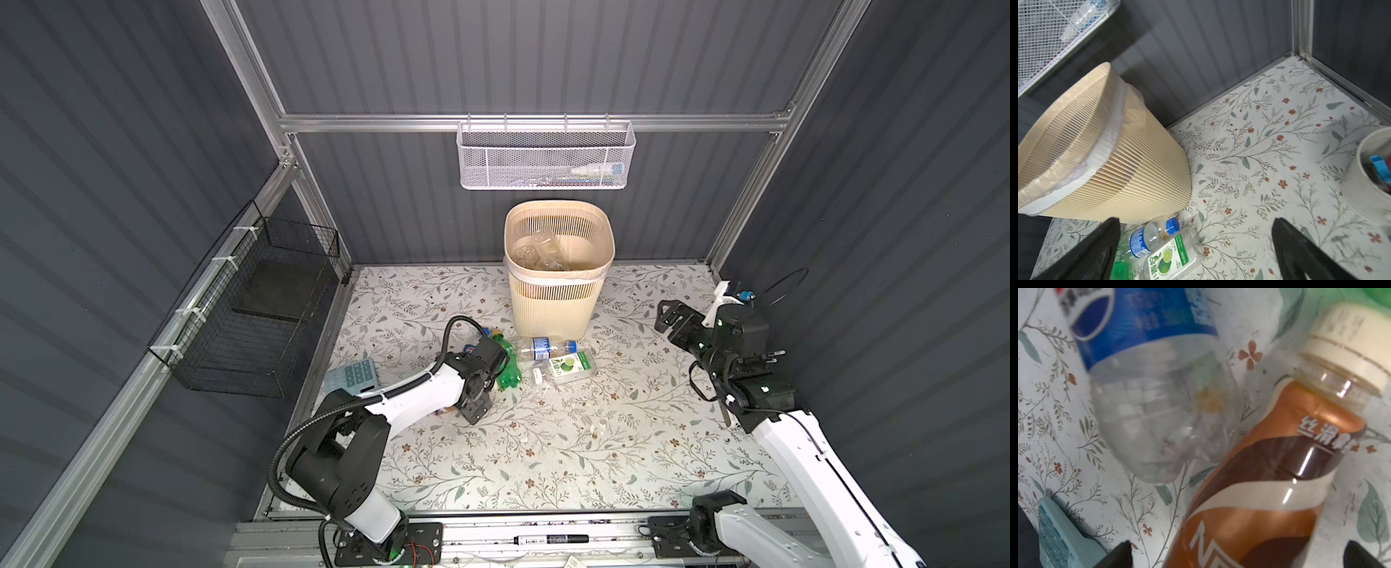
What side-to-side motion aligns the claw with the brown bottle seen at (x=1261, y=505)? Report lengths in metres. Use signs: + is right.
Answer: +0.010
